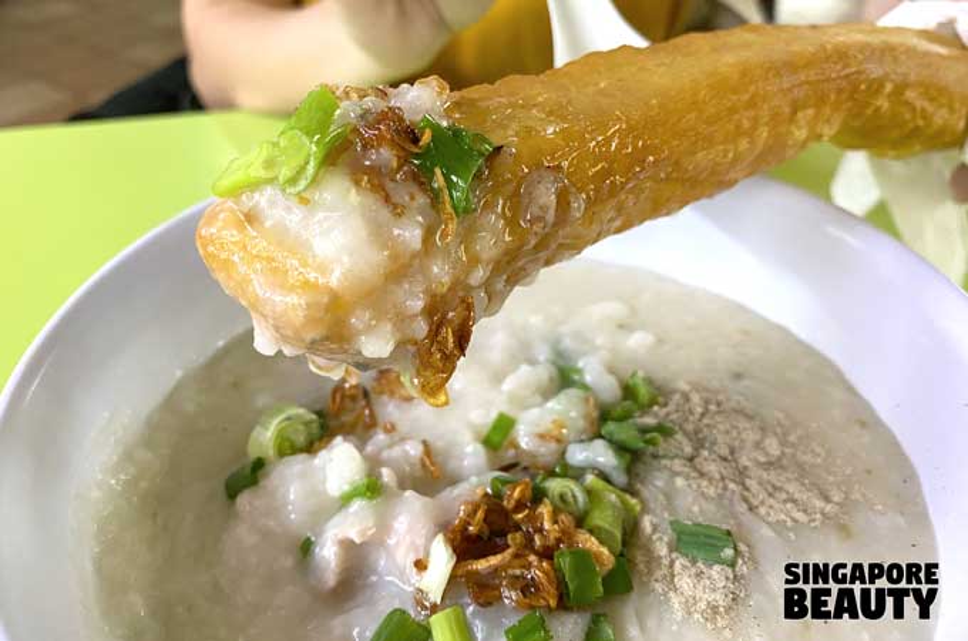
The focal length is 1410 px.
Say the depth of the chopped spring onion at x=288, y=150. 213 millimeters.
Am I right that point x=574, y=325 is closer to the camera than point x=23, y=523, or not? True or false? False.
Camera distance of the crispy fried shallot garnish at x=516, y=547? Roughly 251 millimeters.
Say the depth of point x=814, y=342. Roughly 311 millimeters.
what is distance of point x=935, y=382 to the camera I'd say 271 millimeters.
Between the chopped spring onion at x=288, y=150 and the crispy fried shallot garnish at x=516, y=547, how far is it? Just about 84 millimeters.
